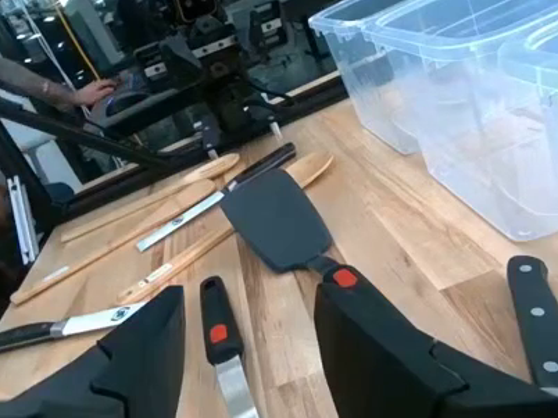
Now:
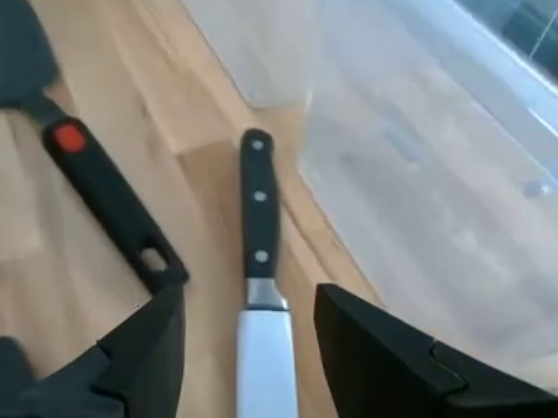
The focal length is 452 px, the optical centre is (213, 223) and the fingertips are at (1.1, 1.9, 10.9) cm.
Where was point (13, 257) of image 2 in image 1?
[302, 378]
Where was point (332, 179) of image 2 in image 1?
out of view
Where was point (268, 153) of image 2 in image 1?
[540, 274]
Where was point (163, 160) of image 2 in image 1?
[430, 297]
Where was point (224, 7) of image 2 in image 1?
[469, 166]
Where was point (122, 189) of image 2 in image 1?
[394, 316]
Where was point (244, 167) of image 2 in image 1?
[514, 288]
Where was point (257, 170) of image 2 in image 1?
[529, 289]
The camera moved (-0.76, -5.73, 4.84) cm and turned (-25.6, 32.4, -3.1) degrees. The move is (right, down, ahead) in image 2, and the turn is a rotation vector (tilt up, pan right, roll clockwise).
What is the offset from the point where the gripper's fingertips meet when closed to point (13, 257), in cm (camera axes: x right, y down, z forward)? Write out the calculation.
Match in image 1: (302, 378)
Lens distortion: small
With the camera's turn undone = (302, 378) rotated by (25.6, -32.4, 3.1) degrees = (31, 165)
Parallax in y = 165 - 257 = -92 px
Pixels from centre = 165 - 223 = -58 px
Depth = (focal length · move down - pixels from centre · move ahead) / parallax = (452 · (-5.73) - (-58) · 4.84) / (-92) = (-2589.96 - (-280.72)) / (-92) = -2309.24 / (-92) = 25.1 cm
Right of the camera = (x - centre x) · depth / focal length = (13 - 213) · 25.1 / 452 = -11.1 cm
Down from the camera = (y - centre y) · depth / focal length = (257 - 223) · 25.1 / 452 = 1.9 cm
From the fingertips = (right, down, depth) - fingertips = (-11.1, 1.9, 25.1) - (1.1, 1.9, 10.9) = (-12.2, 0.0, 14.2) cm
Between the fingers? no
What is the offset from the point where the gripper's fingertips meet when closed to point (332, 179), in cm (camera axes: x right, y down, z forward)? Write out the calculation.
Match in image 1: out of view, so can't triangulate
Depth ≈ 27.8 cm
Right of the camera = (x - centre x) · depth / focal length = (332 - 213) · 27.8 / 452 = 7.3 cm
Down from the camera = (y - centre y) · depth / focal length = (179 - 223) · 27.8 / 452 = -2.7 cm
From the fingertips = (right, down, depth) - fingertips = (7.3, -2.7, 27.8) - (1.1, 1.9, 10.9) = (6.2, -4.6, 16.9) cm
Between the fingers? no
